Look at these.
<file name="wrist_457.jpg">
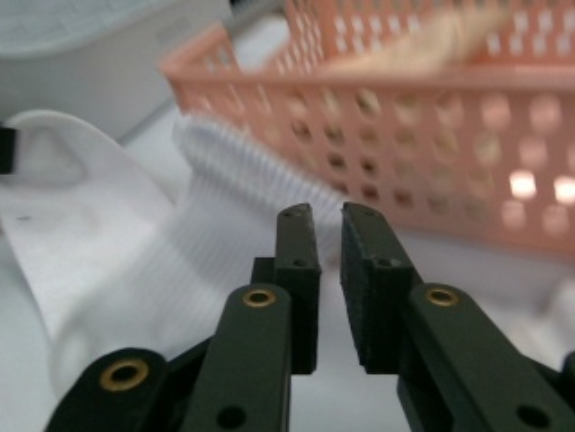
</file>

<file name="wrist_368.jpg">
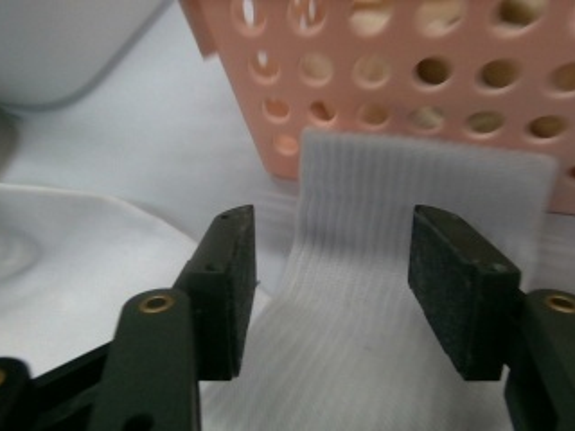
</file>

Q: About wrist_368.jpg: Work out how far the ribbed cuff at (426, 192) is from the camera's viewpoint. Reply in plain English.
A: The depth is 3.9 inches.
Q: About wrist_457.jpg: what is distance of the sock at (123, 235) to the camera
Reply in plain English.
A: I'd estimate 8.1 inches.
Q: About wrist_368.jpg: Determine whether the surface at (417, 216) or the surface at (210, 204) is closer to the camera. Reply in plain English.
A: Pretty sure it's the surface at (417, 216).
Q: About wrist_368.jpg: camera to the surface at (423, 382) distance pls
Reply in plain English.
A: 4.1 inches.
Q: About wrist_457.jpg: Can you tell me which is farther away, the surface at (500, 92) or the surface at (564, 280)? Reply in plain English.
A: Probably the surface at (564, 280).
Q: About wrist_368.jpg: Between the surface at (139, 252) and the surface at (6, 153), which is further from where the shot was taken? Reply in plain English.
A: The surface at (6, 153) is further away.
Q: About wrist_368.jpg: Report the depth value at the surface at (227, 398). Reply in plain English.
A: Around 4.3 inches.
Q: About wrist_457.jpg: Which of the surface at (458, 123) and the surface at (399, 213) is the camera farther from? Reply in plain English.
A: It would be the surface at (399, 213).
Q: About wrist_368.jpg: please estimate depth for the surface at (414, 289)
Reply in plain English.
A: It's roughly 3.7 inches from the lens.
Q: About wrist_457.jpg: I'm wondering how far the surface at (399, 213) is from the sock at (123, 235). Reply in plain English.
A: Roughly 5.5 inches.
